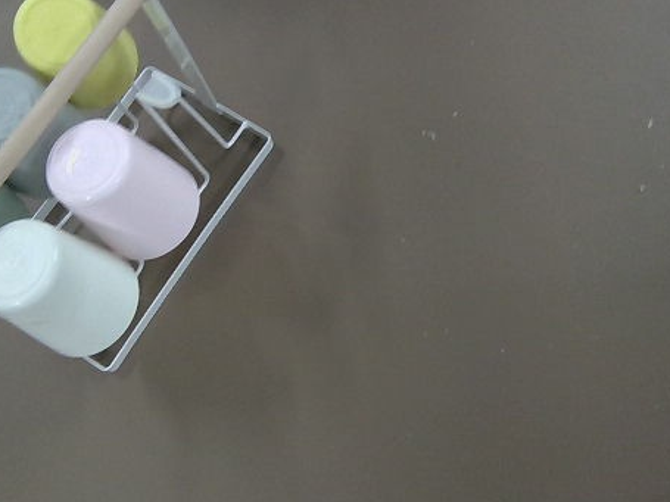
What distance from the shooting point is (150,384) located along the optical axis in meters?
0.513

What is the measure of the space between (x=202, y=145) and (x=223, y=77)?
6.4cm

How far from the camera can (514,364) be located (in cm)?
50.0

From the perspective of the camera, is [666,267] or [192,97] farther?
[192,97]

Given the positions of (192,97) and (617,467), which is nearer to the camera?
(617,467)

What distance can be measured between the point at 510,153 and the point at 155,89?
0.921ft

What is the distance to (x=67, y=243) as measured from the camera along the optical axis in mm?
387

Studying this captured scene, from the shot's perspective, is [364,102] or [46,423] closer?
[46,423]

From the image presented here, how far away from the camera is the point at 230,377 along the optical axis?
20.11 inches

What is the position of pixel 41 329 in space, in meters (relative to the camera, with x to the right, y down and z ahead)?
(-0.173, 0.046, 0.395)

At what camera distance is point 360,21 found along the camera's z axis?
58.1 cm

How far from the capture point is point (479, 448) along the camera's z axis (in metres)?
0.487

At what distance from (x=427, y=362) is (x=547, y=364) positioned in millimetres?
83

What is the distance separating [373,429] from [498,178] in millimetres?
212

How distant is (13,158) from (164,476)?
0.828 feet

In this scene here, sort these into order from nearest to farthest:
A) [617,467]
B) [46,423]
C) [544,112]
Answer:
1. [617,467]
2. [46,423]
3. [544,112]

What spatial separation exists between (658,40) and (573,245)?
0.186m

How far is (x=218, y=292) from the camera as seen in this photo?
52.8 cm

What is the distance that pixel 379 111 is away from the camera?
1.832 ft

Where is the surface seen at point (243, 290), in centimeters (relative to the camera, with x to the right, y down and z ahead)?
(-7.1, 3.1, 52.7)

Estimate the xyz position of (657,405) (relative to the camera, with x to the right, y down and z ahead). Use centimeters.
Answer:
(22.0, 10.6, 48.8)

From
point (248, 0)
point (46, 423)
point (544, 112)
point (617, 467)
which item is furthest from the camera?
point (248, 0)

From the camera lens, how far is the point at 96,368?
1.703 feet
